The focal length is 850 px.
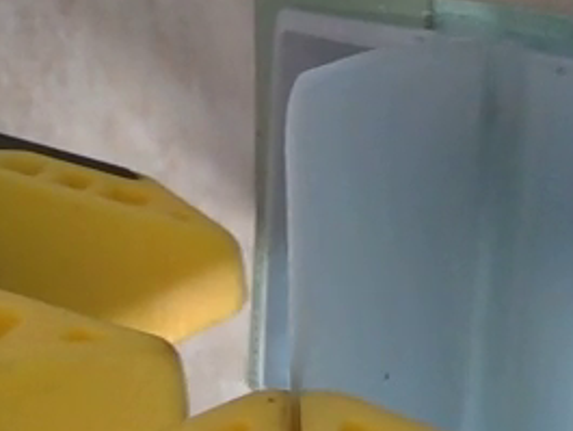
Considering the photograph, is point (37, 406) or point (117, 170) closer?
point (37, 406)

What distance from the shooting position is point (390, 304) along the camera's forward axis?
0.131 metres

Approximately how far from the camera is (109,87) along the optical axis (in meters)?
0.309

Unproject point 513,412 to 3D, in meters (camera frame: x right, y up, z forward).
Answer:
(0.037, -0.032, 0.144)

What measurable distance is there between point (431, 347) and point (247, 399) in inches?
2.29

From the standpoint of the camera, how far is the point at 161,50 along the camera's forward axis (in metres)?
0.263

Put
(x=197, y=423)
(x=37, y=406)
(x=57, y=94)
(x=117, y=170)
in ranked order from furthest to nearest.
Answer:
(x=57, y=94) > (x=117, y=170) > (x=37, y=406) > (x=197, y=423)

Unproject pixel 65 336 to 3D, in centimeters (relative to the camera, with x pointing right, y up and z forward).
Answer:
(-3.0, -1.6, 11.8)

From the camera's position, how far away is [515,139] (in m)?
0.134

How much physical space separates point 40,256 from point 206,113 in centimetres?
8.3

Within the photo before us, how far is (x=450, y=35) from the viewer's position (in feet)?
0.484

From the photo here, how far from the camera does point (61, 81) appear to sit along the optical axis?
1.182 feet

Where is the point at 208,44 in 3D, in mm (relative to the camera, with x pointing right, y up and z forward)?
(-22, 48, 234)

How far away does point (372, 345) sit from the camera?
13.0 cm

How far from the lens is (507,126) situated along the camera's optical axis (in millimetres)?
135

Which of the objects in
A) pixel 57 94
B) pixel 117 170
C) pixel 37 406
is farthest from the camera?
pixel 57 94

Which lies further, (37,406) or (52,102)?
(52,102)

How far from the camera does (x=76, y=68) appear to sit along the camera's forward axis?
0.340m

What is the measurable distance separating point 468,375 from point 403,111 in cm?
5.1

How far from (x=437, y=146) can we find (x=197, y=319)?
0.065 m

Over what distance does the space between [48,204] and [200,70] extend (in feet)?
0.277

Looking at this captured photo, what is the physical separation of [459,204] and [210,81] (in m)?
0.115
